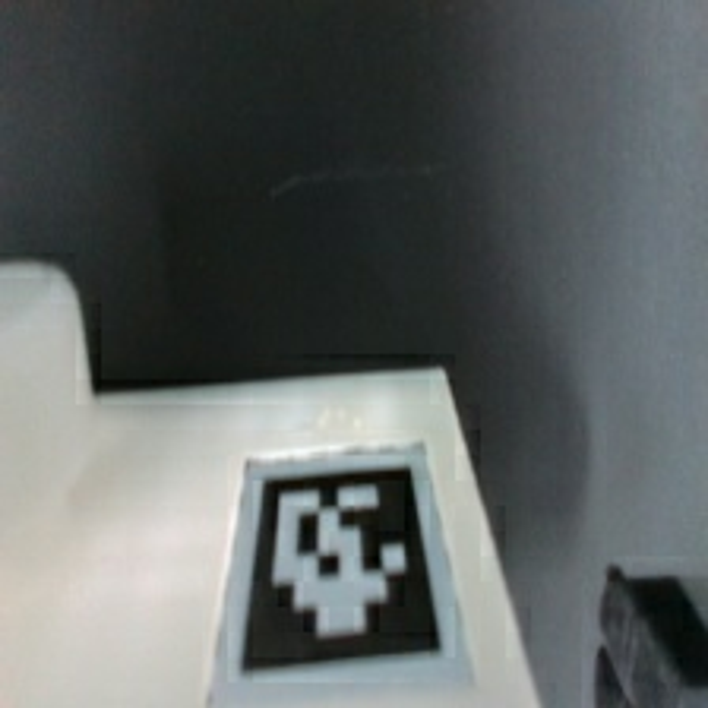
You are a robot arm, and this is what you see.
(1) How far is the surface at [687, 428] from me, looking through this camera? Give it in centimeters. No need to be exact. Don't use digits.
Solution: nine centimetres
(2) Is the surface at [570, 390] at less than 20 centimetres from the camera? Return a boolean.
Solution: true
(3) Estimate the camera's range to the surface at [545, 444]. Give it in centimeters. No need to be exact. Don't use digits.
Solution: nine centimetres
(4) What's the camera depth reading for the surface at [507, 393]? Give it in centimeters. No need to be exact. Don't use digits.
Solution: nine centimetres
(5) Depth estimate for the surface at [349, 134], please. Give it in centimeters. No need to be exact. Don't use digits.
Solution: eight centimetres
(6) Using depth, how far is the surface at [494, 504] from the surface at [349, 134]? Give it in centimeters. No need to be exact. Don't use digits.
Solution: five centimetres
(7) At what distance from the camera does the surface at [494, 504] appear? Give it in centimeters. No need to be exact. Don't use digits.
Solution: nine centimetres
